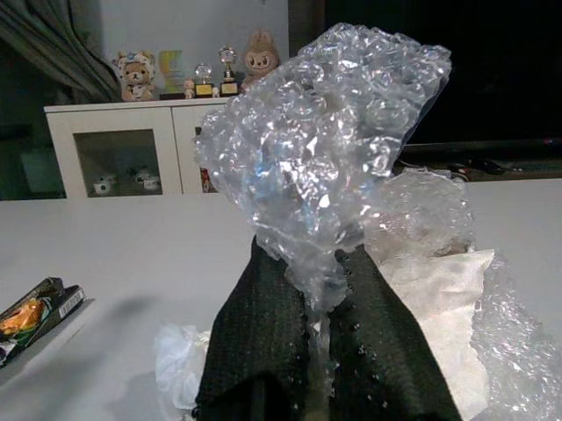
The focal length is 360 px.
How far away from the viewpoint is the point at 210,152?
3.37 inches

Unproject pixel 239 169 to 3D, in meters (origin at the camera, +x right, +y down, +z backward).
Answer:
(-0.009, -0.008, -0.081)

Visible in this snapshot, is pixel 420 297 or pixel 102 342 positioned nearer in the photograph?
pixel 420 297

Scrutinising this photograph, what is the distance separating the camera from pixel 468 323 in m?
0.112

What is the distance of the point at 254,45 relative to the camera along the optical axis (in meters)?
1.283

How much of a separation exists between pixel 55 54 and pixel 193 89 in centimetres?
49.7

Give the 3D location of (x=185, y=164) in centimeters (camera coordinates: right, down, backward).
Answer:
(-29.0, -12.2, -110.5)

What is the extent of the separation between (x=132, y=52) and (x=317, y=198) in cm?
145.5

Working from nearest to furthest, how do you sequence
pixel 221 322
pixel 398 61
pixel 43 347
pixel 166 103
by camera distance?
pixel 221 322 → pixel 398 61 → pixel 43 347 → pixel 166 103

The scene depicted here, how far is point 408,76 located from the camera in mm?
98

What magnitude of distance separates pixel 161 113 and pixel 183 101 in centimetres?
7.7

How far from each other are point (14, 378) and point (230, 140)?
0.960 ft

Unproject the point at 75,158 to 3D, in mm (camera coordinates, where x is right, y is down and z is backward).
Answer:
(-621, -138, -1085)

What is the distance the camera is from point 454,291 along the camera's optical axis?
0.117m

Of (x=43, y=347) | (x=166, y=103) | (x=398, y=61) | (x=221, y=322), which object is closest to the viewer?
(x=221, y=322)

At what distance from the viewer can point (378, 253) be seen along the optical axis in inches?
4.59

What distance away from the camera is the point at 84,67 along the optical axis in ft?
4.207

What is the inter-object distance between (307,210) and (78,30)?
58.82 inches

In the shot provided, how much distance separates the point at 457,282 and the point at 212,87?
1283mm

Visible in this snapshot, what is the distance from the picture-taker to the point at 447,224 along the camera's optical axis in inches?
4.71

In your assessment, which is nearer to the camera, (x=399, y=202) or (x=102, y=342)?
(x=399, y=202)

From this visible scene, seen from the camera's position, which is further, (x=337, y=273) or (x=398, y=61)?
(x=398, y=61)

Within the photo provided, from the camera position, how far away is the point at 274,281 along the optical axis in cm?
6.7
